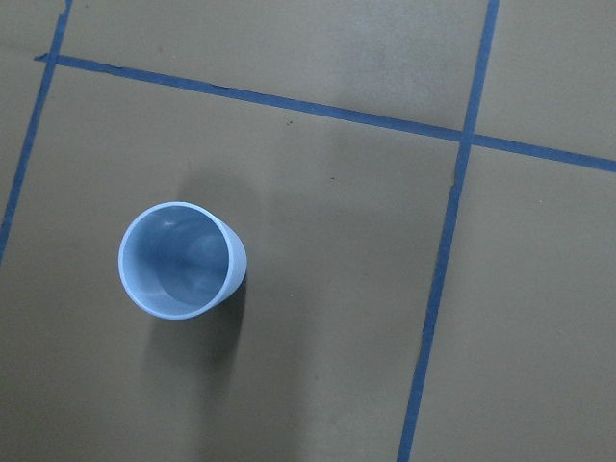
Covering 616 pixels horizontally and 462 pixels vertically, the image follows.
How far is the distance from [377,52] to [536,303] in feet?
0.865

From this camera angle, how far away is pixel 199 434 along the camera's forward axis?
38.9 centimetres

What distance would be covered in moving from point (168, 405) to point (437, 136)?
33.8 centimetres

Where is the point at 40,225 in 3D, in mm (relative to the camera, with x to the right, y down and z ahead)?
(-250, -4, 414)

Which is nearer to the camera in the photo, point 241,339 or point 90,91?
point 241,339

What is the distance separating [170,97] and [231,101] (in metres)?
0.058

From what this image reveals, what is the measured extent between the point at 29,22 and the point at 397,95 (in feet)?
1.198

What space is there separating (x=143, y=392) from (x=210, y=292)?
0.356 feet

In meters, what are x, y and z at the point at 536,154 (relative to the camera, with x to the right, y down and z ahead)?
(0.201, -0.066, 0.393)

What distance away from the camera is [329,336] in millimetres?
389

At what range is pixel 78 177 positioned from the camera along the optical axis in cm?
41.6

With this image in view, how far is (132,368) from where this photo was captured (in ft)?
1.303

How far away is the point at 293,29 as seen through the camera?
0.416 meters

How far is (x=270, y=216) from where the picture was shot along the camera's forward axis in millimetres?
402

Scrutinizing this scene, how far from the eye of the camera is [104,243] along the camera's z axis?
409mm

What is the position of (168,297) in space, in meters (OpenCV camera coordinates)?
(-0.107, 0.052, 0.341)

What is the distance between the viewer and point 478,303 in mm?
384

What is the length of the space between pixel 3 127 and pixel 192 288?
0.808 ft

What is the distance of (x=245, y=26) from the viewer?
419mm

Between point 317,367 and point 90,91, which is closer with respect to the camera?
point 317,367

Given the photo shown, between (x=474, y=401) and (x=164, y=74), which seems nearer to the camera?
(x=474, y=401)
